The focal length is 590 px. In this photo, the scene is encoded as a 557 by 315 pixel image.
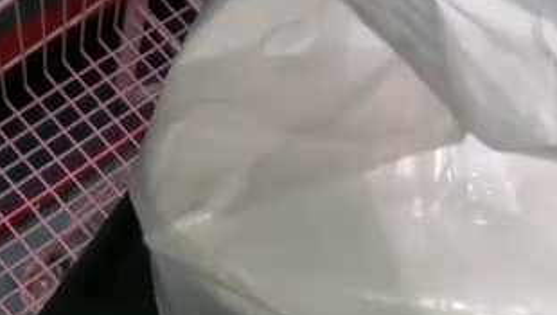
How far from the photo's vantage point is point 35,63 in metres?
0.854

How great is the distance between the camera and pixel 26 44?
0.796 m

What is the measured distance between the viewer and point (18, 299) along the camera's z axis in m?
1.097

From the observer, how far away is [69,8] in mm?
811
